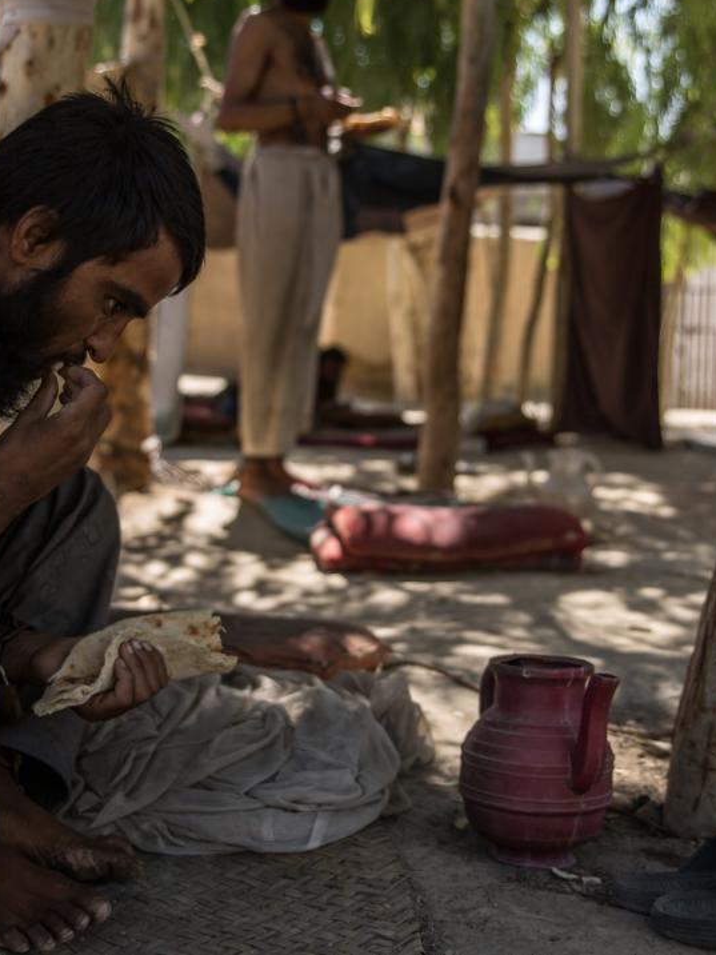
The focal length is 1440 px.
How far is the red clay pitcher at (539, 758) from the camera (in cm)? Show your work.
Endpoints: (535, 653), (535, 865)
Actual span ~ 35.0 cm
Apparent span = 865 - 653 = 212 px
Distance = focal length * actual span / apparent span = 1440 * 35.0 / 212 = 237.7 cm
